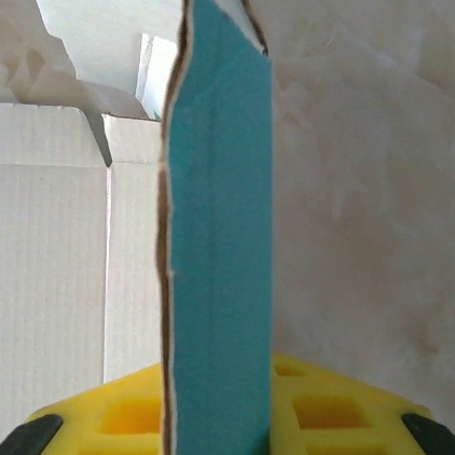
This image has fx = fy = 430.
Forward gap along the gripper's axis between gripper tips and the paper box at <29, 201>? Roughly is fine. ~10 cm
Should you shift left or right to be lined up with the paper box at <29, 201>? left
